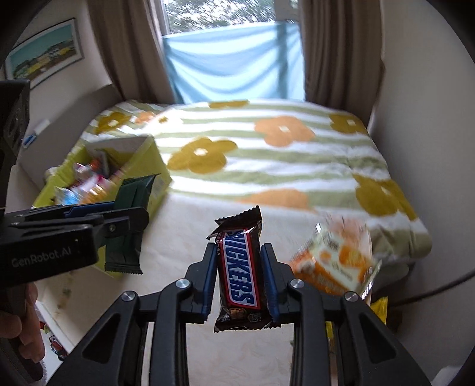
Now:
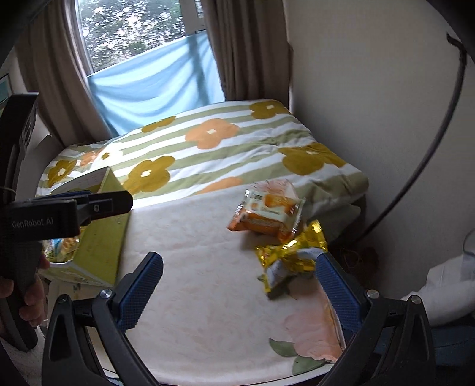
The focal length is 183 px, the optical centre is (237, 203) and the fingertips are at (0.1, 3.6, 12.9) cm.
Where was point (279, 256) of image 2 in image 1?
[330, 334]
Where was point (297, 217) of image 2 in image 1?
[367, 286]
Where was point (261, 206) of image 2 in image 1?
[334, 261]
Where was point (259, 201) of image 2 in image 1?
[334, 252]
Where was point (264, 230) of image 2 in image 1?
[325, 291]
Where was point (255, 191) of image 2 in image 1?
[329, 233]
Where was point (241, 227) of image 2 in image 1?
[300, 277]
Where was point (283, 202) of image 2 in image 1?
[360, 264]
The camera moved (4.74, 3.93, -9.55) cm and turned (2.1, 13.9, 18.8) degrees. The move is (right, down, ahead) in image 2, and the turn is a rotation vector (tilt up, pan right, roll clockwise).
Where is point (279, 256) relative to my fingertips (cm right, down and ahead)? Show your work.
Same point in image 1: (330, 334)
Lens distortion: too large to triangulate
Depth by eye ≈ 26.6 cm
Right of the camera ≈ 6.4 cm
Down from the camera ≈ 8.1 cm
From the fingertips = (right, down, depth) - fingertips = (6.4, 8.1, 26.6) - (0.1, 3.6, 12.9) = (6.3, 4.5, 13.7) cm
Between the fingers? no
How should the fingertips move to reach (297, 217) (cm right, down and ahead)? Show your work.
Same point in image 1: (367, 286)
Lens distortion: too large to triangulate
Depth by eye ≈ 31.1 cm
Right of the camera ≈ 10.6 cm
Down from the camera ≈ 2.4 cm
From the fingertips = (right, down, depth) - fingertips = (10.6, 2.4, 31.1) - (0.1, 3.6, 12.9) = (10.5, -1.2, 18.2) cm
Between the fingers? no
